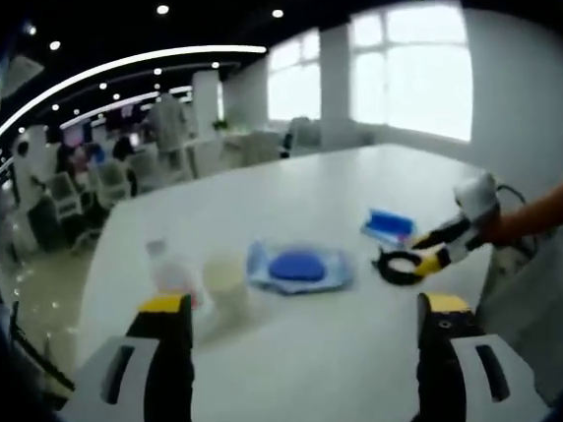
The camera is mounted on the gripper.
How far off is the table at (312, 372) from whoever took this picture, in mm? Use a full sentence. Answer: From where the picture was taken, the table at (312, 372) is about 212 mm away.
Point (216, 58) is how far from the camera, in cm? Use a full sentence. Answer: Point (216, 58) sits 422.9 cm from the camera.
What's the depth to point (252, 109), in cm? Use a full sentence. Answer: In camera coordinates, point (252, 109) has a depth of 497.2 cm.
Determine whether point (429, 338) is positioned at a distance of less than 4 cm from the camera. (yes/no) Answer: No
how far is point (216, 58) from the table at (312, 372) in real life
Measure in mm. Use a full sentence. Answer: Taking depth into account, the table at (312, 372) and point (216, 58) are 6082 mm apart.
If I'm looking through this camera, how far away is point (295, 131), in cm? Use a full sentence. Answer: The z-distance from the camera to point (295, 131) is 244.5 cm.
